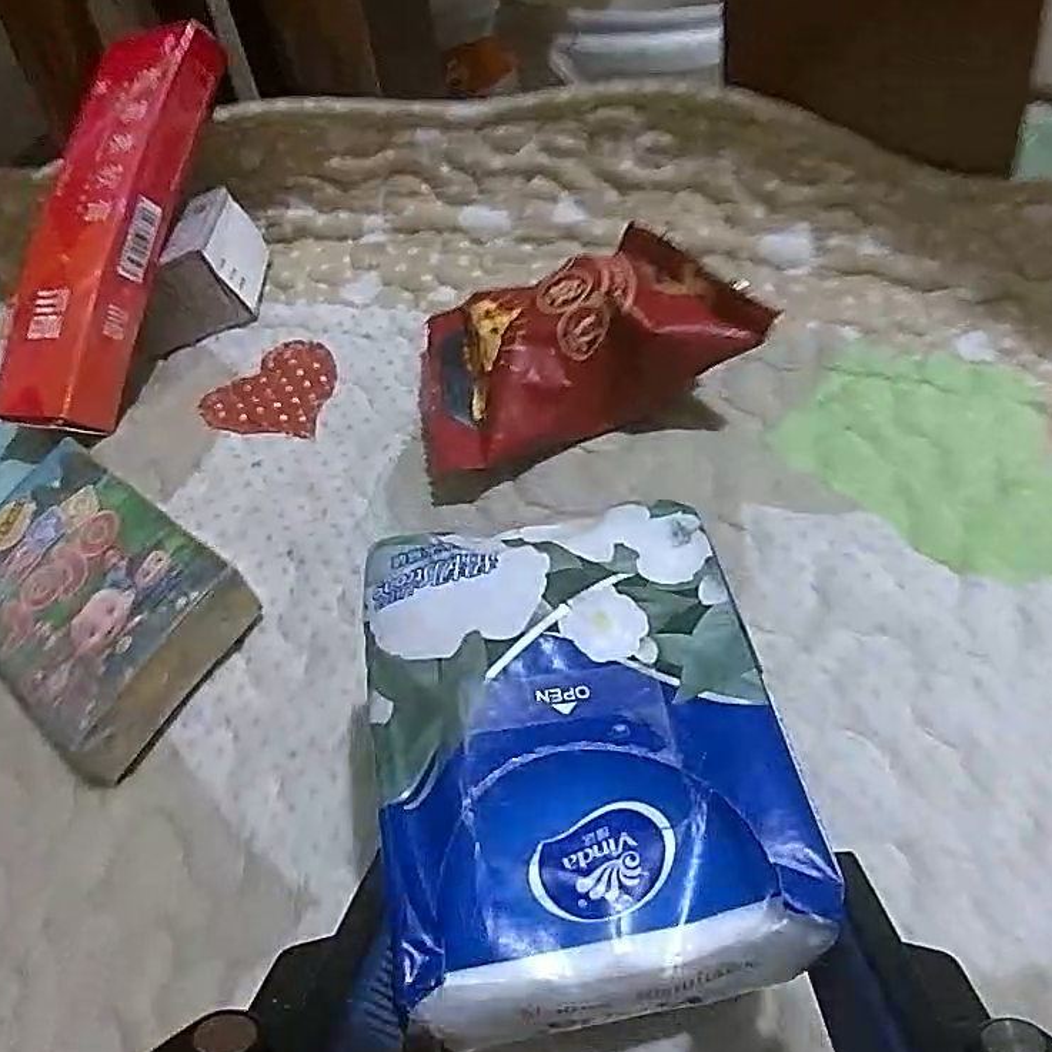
Prompt: To swap the blue-and-white tissue pack and the flat cartoon-printed packet located at <100, 603>, which way should someone at the camera slide the flat cartoon-printed packet located at <100, 603>, right or left?
[A] left
[B] right
Response: B

Prompt: Splitting the image with a vertical line between the blue-and-white tissue pack and the flat cartoon-printed packet located at <100, 603>, is the flat cartoon-printed packet located at <100, 603> in the right or left part?
[A] right
[B] left
Response: B

